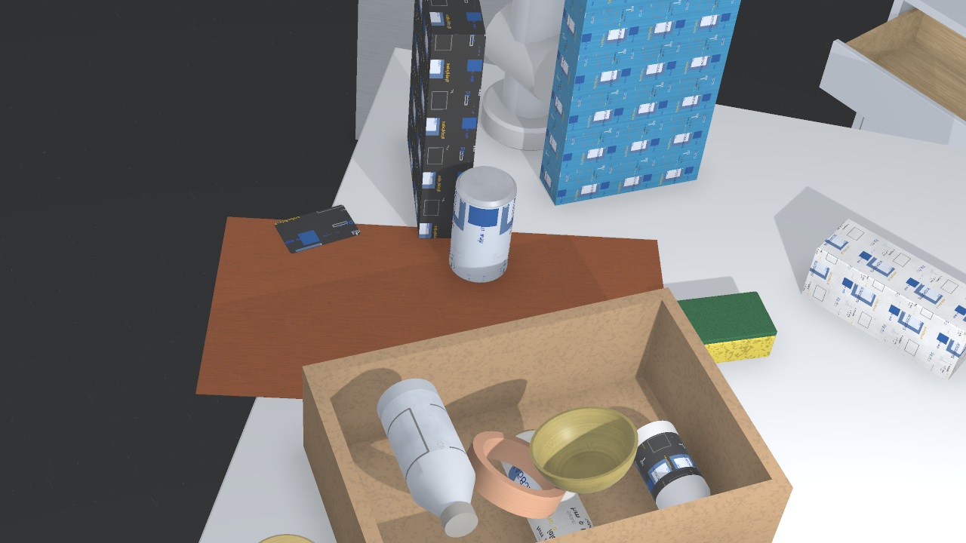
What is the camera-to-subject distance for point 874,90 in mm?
2407

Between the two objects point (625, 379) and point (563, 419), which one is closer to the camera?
point (563, 419)

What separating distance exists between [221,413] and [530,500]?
4.481 ft

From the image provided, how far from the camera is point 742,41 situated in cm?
345.4

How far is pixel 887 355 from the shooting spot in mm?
1556

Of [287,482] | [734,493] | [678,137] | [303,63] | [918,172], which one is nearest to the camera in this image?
[734,493]

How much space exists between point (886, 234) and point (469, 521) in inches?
29.31

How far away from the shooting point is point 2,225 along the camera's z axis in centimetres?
280.4

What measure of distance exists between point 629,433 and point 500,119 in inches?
22.57

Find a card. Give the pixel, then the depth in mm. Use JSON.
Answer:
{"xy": [317, 228], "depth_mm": 1624}

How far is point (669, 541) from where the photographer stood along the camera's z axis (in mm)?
1254

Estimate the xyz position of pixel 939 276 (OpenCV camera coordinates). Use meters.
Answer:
(0.498, 0.005, 1.543)

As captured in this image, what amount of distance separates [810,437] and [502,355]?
339 millimetres

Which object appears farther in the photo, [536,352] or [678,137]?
[678,137]

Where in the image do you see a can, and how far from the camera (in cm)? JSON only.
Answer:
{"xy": [482, 223], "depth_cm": 151.6}

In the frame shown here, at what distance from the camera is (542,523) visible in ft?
4.286

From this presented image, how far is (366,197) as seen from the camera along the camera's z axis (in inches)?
65.77

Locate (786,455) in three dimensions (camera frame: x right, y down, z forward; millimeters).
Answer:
(309, 187, 1446)

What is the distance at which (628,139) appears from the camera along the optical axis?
5.413 feet
